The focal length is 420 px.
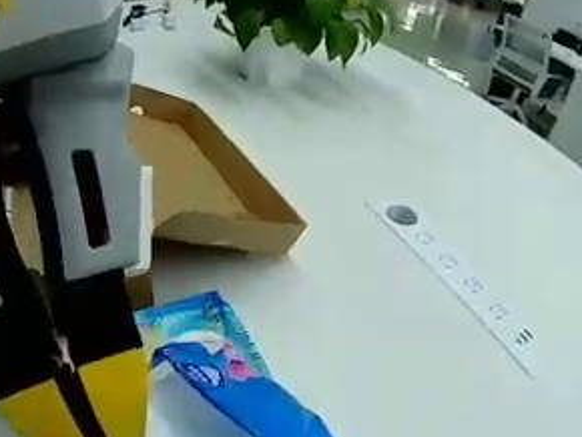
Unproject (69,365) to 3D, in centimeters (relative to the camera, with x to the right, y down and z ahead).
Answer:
(-6.4, 4.0, 10.4)

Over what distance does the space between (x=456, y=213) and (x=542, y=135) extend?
9.637 ft

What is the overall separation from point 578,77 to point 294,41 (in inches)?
105.64

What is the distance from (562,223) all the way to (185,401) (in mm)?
651

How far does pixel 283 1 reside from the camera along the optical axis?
2.187 ft

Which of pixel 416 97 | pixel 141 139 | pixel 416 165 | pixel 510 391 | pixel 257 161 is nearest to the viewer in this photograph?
pixel 510 391

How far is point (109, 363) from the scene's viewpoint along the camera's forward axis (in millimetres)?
103

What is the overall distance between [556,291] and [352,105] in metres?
0.499

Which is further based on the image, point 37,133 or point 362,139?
point 362,139

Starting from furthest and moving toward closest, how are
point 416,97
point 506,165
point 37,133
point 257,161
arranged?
point 416,97 > point 506,165 > point 257,161 > point 37,133

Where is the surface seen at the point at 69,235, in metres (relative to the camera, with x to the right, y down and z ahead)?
(-0.059, 0.003, 0.102)

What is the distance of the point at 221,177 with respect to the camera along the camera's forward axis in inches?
20.03

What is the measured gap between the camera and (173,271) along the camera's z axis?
0.399m

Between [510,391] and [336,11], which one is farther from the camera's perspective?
[336,11]

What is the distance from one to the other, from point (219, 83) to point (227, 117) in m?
0.158

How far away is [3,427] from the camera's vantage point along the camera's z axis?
0.245 metres

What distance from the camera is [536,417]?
0.308m

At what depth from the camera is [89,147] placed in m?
0.105

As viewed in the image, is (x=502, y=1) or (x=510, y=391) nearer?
(x=510, y=391)

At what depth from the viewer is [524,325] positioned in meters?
0.398

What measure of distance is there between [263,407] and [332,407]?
0.191 m

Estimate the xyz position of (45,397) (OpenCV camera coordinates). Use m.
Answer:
(-0.068, 0.046, 0.093)

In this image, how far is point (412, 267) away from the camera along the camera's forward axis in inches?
17.57
